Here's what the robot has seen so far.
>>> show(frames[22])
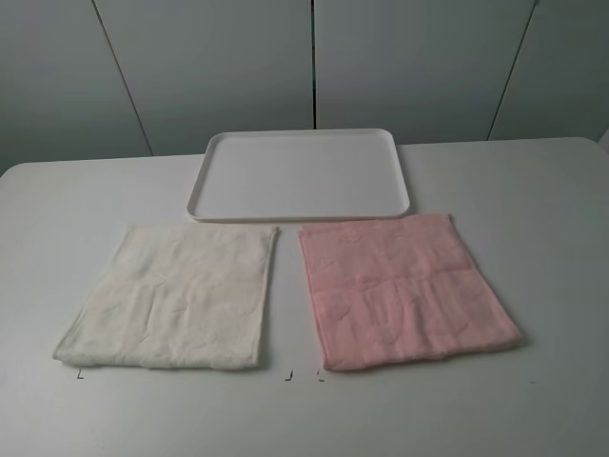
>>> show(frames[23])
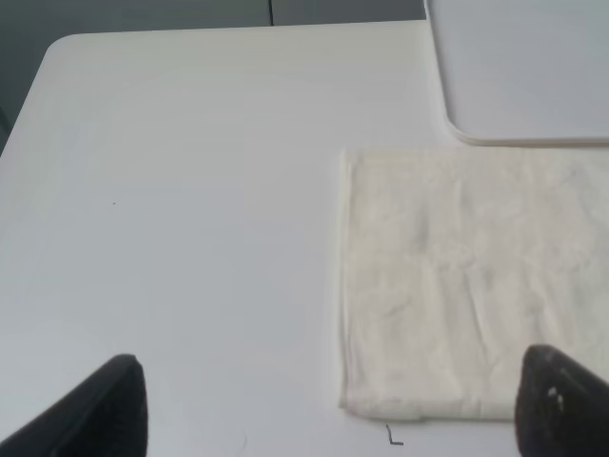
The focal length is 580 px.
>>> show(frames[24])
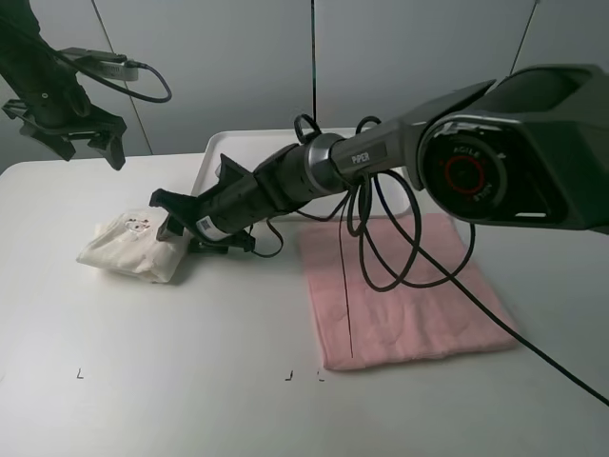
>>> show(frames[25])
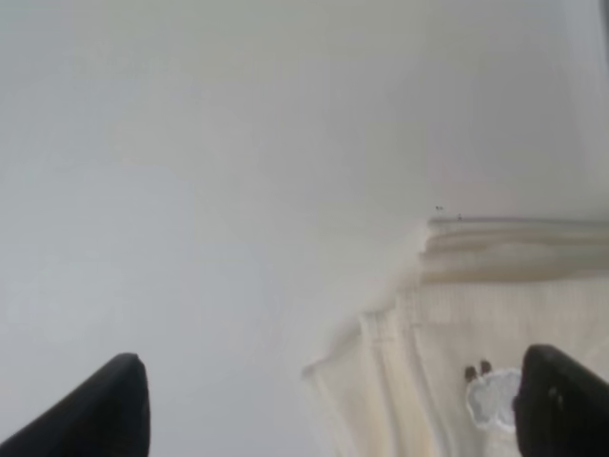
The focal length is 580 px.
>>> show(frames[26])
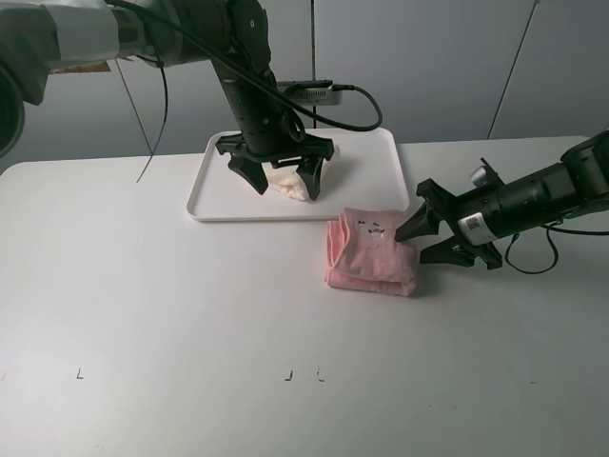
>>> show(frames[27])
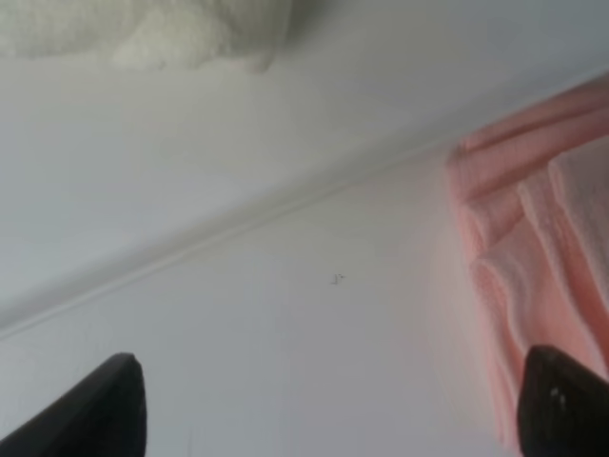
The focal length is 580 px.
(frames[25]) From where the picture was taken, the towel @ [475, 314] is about 21.8 cm away.
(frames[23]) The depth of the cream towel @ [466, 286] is 40.4 cm.
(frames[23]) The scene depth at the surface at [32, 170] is 49.8 cm.
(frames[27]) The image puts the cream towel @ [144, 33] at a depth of 12.3 cm.
